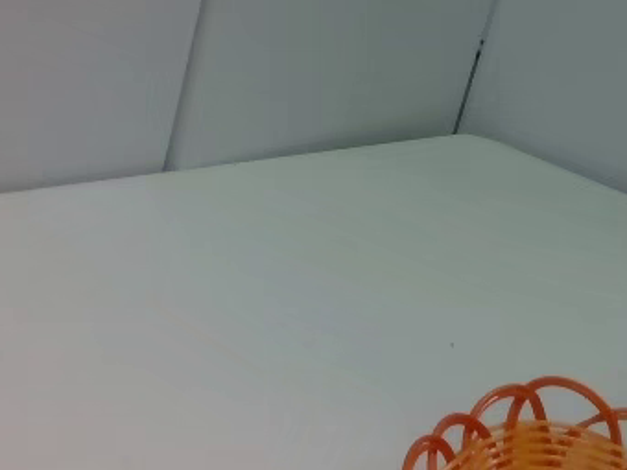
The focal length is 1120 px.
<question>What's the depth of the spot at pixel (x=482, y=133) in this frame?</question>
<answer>About 95.3 cm</answer>
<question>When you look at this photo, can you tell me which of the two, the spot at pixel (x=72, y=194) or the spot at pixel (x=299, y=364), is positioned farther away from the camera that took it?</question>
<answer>The spot at pixel (x=72, y=194)</answer>
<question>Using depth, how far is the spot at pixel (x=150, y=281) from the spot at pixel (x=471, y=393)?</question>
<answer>About 15.0 cm</answer>
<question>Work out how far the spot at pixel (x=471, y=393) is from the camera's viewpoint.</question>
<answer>About 48.2 cm</answer>
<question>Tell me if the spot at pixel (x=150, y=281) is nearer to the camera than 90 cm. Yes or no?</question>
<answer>Yes</answer>
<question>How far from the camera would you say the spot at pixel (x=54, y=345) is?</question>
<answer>About 43.3 cm</answer>
